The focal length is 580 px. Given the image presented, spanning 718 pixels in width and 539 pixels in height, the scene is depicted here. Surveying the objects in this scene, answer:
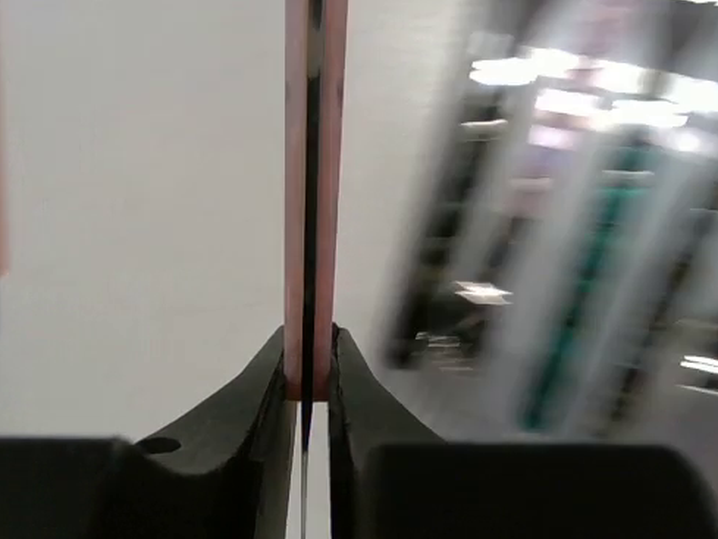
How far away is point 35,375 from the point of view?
1.076 feet

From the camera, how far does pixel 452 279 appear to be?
0.24 meters

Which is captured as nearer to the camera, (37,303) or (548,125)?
(548,125)

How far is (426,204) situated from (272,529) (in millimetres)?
173

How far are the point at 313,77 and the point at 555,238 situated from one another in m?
0.16

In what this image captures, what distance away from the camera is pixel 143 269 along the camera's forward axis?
11.53 inches

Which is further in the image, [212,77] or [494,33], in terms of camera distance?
[212,77]

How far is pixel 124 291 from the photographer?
0.980 ft

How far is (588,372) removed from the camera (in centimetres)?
22.7

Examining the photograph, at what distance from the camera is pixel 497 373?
23.9cm

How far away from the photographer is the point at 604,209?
216mm

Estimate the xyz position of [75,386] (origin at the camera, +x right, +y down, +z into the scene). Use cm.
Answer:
(-16.2, 6.7, 32.0)

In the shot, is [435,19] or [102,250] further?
[102,250]

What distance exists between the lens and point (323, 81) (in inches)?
3.32

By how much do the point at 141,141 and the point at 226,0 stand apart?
0.08 meters

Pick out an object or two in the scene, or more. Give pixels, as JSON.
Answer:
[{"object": "slim pink-handled utensil", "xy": [332, 137]}]

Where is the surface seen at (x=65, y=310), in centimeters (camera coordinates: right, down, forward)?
(-16.4, 2.3, 31.3)

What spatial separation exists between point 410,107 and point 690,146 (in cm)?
10.3
